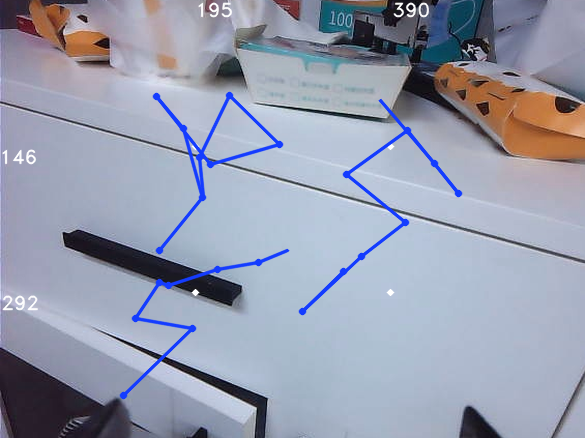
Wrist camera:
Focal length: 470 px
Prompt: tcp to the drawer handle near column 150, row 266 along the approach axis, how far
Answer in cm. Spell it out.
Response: twenty-two centimetres

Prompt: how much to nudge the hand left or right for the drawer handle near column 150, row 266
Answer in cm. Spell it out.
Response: left by thirteen centimetres

